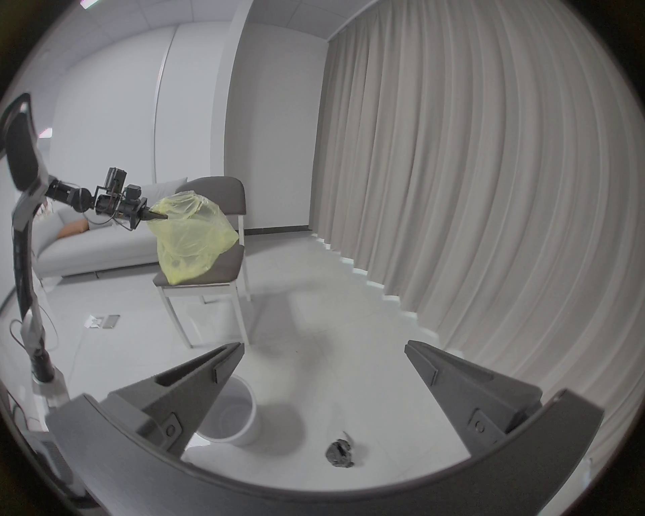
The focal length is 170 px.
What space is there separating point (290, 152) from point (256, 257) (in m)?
1.441

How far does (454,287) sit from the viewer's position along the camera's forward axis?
831 mm

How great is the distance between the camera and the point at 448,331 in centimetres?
84.7

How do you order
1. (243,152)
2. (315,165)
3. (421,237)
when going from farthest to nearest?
(315,165), (243,152), (421,237)

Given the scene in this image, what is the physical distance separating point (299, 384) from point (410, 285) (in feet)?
2.936

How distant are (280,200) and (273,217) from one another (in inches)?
9.71

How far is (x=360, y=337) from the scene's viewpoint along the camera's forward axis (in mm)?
957

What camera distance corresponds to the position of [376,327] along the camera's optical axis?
40.63 inches

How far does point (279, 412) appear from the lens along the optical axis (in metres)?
0.550

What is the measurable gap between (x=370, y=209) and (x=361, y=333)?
0.971m

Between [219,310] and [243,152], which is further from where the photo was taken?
[243,152]

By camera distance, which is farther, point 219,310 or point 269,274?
point 269,274

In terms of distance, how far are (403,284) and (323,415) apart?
985 millimetres

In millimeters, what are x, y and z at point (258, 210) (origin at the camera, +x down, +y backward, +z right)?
(-647, -2224, -857)

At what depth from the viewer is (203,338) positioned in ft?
2.653

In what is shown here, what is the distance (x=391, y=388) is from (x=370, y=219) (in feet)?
3.988

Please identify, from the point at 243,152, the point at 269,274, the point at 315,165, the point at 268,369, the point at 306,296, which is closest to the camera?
the point at 268,369

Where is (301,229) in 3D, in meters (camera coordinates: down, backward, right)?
(-0.441, -2.631, -0.318)

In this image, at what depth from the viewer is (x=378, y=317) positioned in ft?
3.672

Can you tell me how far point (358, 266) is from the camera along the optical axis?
1.643 m

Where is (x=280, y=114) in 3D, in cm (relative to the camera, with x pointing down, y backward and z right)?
(-181.1, -175.5, -53.0)

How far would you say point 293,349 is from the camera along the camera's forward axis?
848mm
